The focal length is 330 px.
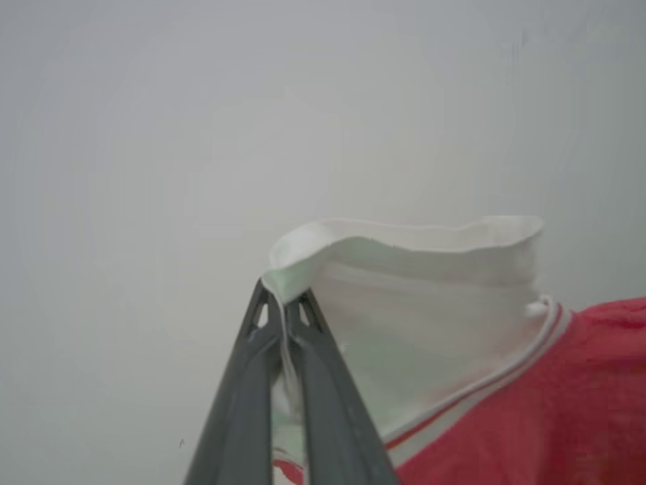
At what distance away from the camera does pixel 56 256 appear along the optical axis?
0.359 m

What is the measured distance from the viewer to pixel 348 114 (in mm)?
412

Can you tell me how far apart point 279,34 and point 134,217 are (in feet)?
0.925

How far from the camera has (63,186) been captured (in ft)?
1.156

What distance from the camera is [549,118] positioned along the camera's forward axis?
44.7cm

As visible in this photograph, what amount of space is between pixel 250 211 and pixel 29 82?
30.4 cm

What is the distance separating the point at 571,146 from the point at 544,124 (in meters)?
0.049

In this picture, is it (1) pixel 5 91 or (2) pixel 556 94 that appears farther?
(2) pixel 556 94

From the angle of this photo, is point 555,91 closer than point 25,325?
No

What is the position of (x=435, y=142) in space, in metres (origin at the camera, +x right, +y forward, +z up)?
(0.144, 0.440, 0.130)

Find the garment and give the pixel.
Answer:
(595,391)

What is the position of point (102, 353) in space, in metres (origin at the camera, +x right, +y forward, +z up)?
(-0.275, 0.386, -0.141)

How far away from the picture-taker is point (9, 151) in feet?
1.107

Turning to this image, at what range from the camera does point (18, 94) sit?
33.7 cm

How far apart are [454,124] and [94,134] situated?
44.4 cm

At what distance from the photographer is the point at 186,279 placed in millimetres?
404

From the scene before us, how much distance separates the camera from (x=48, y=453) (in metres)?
0.372
